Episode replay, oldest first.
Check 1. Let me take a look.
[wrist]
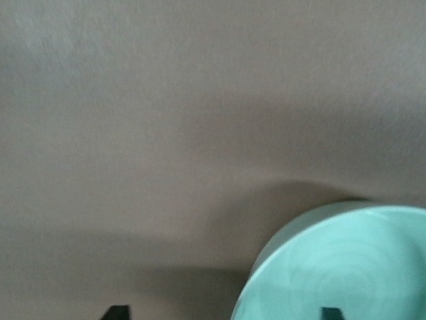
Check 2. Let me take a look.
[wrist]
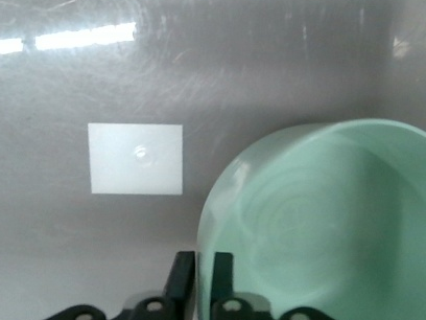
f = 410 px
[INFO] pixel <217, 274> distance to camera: 143 mm
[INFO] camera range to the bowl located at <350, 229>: 196 mm
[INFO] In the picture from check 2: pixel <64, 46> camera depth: 176 mm
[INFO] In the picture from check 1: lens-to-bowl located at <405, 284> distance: 184 mm
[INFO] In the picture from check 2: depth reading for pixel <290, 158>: 183 mm
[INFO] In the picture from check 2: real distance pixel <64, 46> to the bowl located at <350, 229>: 157 mm
